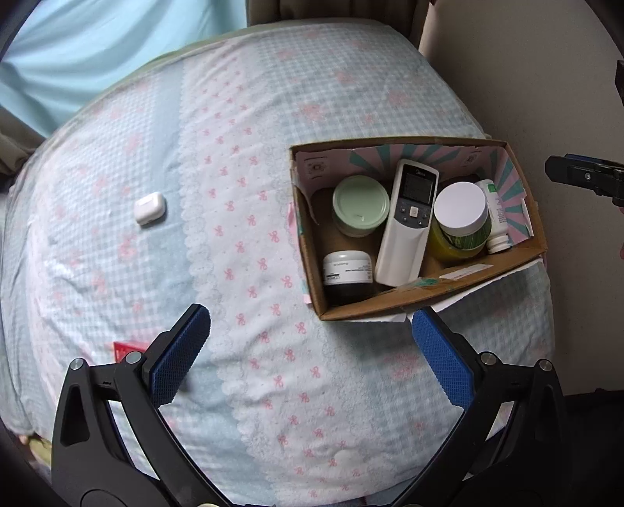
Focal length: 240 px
open gripper how much for the pale green lid located at (360, 199) in millimetres?
=> 70 mm
Please report the distance between the lens and the pale green lid located at (360, 199). I need it in millimetres.
=> 280 mm
